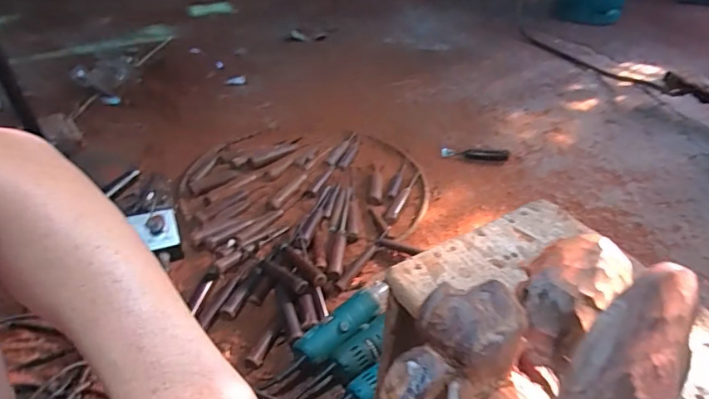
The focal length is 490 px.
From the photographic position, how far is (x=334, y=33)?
1.788m

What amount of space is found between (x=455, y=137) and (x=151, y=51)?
94.9 centimetres

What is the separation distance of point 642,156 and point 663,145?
0.110 metres

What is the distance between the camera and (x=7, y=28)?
1612 millimetres

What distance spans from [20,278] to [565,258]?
0.309m

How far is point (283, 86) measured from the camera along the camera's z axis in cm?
146.9

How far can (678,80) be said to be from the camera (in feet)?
4.702

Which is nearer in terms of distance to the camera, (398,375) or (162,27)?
(398,375)

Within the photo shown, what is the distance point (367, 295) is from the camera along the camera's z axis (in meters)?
0.771

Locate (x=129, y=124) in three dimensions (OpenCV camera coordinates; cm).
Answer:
(-52.8, -17.9, 125.8)

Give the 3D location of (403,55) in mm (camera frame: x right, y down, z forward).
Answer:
(181, -512, 1757)

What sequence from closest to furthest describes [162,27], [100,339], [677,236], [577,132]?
[100,339]
[677,236]
[577,132]
[162,27]

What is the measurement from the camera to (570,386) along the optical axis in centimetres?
22.0

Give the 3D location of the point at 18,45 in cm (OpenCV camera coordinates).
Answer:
(-97.3, -45.1, 159.6)

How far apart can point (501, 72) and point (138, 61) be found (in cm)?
112.7

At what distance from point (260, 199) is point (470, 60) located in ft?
3.483

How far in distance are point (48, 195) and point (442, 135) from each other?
43.11 inches

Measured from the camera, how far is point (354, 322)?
739mm

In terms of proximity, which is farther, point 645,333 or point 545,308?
point 545,308

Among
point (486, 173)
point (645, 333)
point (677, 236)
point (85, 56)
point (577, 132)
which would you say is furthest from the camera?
point (85, 56)

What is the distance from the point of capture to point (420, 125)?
133.4 centimetres

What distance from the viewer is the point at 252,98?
140.8 centimetres

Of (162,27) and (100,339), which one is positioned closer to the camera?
(100,339)
